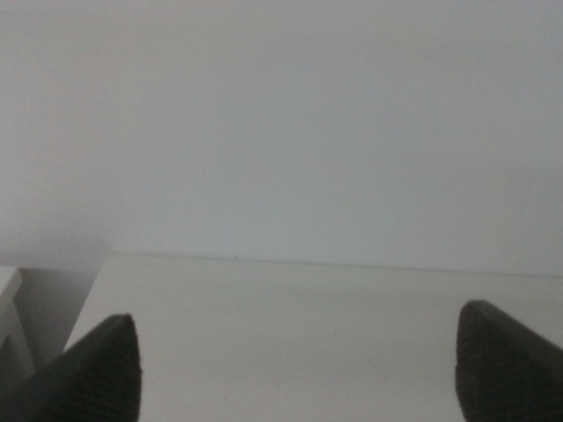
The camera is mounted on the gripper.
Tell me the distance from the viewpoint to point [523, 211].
65.4 centimetres.
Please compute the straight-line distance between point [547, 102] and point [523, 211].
14.0 centimetres.
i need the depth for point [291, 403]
53.3 centimetres.
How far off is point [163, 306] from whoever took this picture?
63.7 centimetres.
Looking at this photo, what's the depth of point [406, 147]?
61.2 centimetres.
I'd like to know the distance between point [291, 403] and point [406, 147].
30.9 centimetres.
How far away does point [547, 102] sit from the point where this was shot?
58.3 centimetres.
